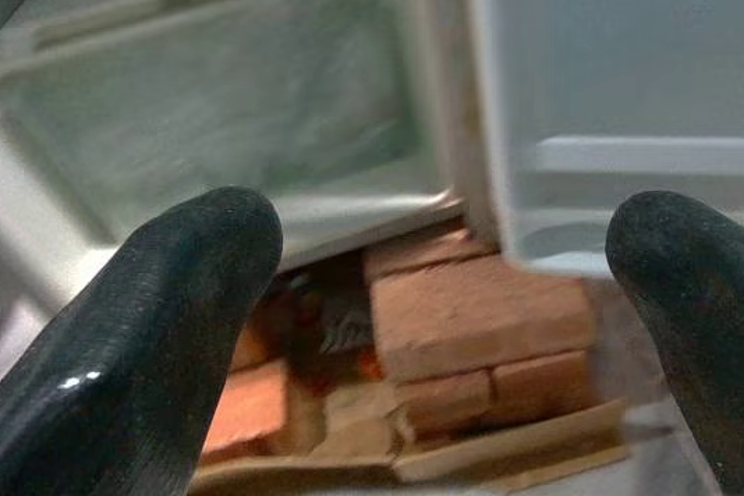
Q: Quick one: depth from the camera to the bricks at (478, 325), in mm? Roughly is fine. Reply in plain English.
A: In this image, the depth of the bricks at (478, 325) is roughly 529 millimetres.
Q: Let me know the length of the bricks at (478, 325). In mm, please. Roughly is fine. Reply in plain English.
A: Lengthwise, the bricks at (478, 325) comes in at around 204 millimetres.
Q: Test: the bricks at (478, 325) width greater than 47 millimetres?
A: Yep
